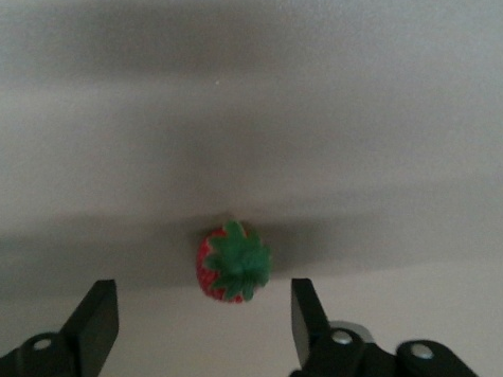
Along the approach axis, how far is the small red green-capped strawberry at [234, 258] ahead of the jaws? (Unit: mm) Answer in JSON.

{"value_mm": 7}

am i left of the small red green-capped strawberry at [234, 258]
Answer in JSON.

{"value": true}

